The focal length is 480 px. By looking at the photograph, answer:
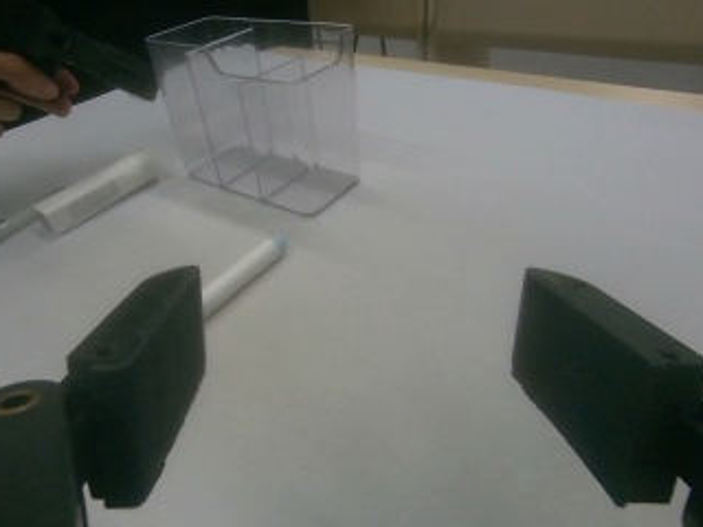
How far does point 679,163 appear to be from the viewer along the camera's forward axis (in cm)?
33.4

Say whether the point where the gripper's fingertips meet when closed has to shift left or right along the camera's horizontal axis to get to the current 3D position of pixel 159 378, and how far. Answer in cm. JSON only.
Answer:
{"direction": "left", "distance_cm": 3.2}

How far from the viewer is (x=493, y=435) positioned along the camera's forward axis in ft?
0.605

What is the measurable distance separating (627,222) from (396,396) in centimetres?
18.1

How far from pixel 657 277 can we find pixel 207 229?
0.254 meters

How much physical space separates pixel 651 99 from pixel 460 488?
449 mm

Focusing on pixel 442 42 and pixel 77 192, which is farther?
pixel 442 42

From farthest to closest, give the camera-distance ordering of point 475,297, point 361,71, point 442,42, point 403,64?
point 442,42 → point 403,64 → point 361,71 → point 475,297

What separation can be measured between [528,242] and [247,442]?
0.185m

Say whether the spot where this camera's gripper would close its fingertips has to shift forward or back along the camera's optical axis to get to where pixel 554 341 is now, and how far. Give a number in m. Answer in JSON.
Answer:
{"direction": "back", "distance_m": 0.026}

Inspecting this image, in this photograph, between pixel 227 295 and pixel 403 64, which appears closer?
pixel 227 295

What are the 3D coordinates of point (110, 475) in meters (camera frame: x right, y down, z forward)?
(-0.036, 0.032, 0.068)

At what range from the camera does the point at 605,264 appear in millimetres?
257

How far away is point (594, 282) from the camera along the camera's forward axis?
0.811 ft

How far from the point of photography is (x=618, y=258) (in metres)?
0.261

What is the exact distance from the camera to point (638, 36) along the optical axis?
5.059 ft

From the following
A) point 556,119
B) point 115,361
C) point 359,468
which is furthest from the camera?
point 556,119

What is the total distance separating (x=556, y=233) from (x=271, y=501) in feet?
0.687

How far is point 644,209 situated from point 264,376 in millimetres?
242

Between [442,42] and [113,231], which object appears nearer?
[113,231]

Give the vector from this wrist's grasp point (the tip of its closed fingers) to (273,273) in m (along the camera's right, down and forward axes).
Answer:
(-0.045, -0.001, 0.154)

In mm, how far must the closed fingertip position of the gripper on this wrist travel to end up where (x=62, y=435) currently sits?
69

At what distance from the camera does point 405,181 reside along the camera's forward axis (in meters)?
0.337

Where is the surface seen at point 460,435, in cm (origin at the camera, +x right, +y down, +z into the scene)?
(4.1, 6.6, 18.5)

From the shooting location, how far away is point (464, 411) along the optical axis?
0.193 m

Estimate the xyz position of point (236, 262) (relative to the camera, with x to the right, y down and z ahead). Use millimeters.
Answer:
(-63, -1, 258)

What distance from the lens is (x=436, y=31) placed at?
5.932ft
